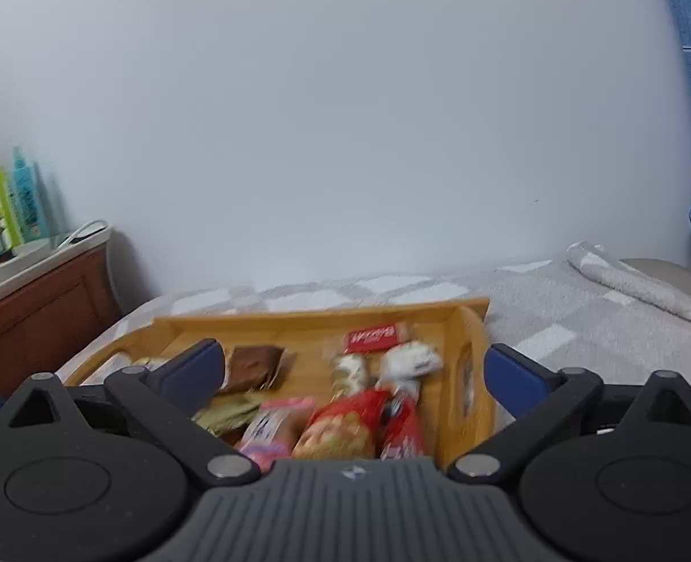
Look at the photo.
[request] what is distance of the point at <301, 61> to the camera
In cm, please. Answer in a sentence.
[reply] The camera is separated from the point at <301, 61> by 52.3 cm.
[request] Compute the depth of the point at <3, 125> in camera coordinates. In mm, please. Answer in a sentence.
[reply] The camera sees the point at <3, 125> at a depth of 675 mm.
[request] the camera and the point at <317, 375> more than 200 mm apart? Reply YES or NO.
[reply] YES
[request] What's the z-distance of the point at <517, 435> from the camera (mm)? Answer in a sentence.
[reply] The estimated depth of the point at <517, 435> from the camera is 67 mm.
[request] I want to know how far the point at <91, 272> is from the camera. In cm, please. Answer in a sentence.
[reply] Seen from the camera, the point at <91, 272> lies at a depth of 61.2 cm.
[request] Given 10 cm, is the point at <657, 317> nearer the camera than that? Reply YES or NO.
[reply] NO
